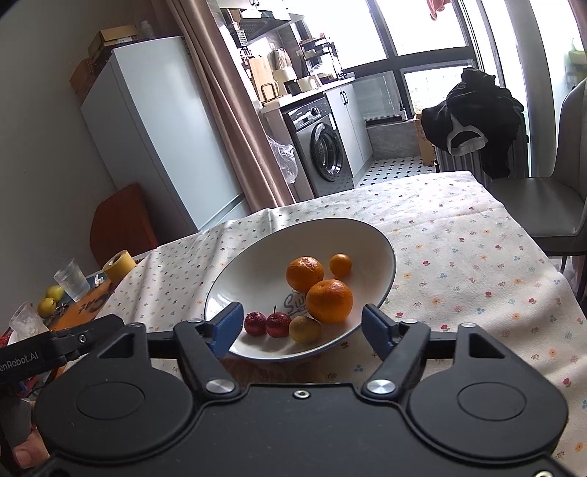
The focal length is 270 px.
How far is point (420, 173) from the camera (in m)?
2.107
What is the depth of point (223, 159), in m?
1.176
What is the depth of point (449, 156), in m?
0.987
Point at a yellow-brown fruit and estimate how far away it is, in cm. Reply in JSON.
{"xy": [305, 329], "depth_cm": 22.7}
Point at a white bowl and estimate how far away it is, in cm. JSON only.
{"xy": [257, 272], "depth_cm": 33.8}
